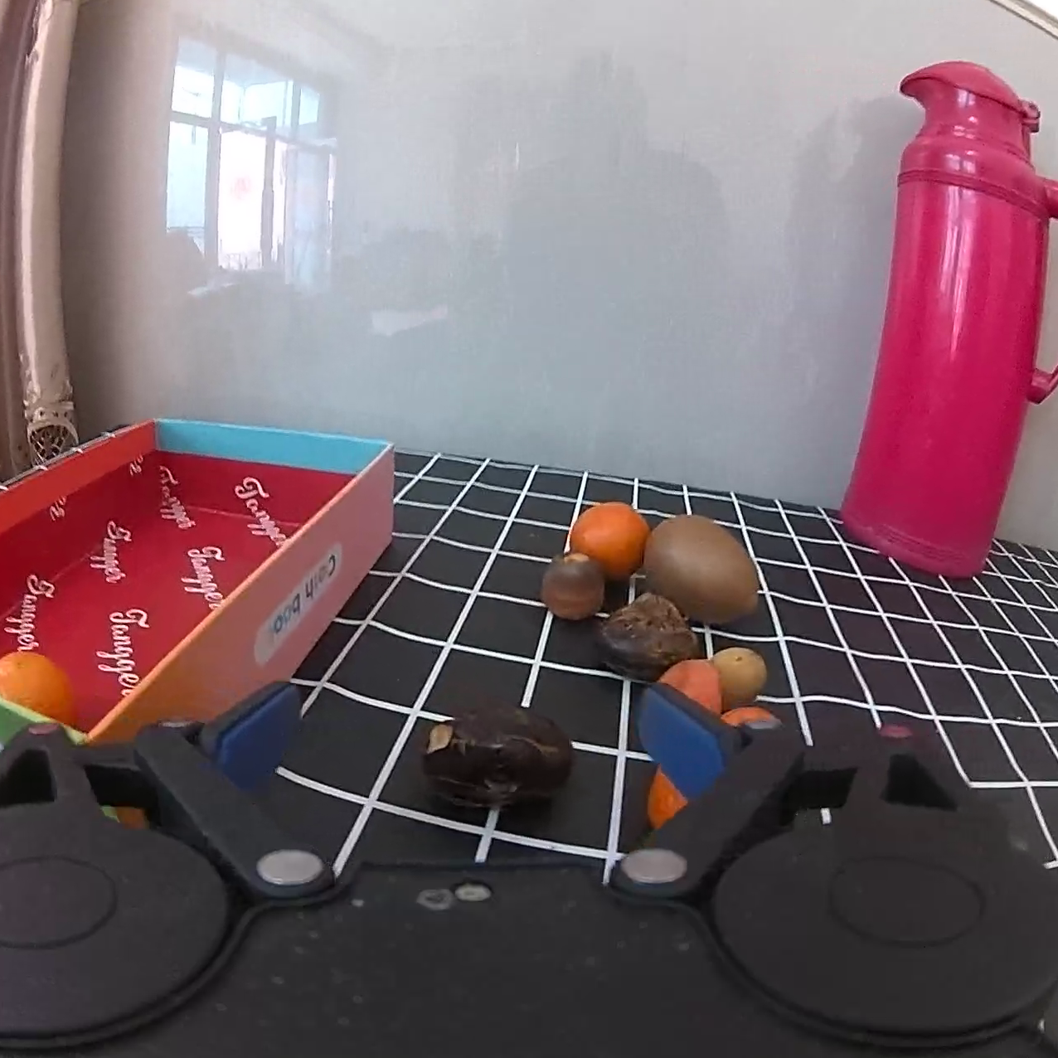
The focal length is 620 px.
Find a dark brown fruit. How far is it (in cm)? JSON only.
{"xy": [497, 754], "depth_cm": 16.8}
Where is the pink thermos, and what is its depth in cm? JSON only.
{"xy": [966, 327], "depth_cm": 29.5}
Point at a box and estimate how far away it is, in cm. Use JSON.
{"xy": [316, 575], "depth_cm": 24.5}
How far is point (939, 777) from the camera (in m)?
0.064
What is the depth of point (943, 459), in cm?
33.3
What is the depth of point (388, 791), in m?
0.191
